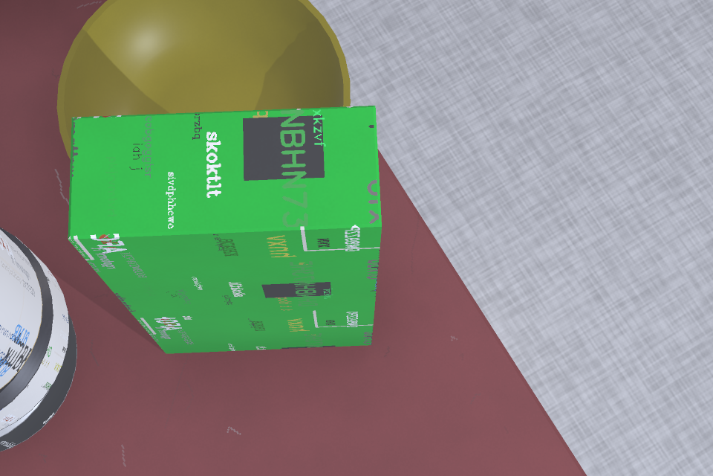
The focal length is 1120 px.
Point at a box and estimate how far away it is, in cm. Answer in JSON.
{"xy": [233, 224], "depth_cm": 32.4}
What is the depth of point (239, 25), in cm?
52.8
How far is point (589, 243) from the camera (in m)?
1.489
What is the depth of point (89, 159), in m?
0.330
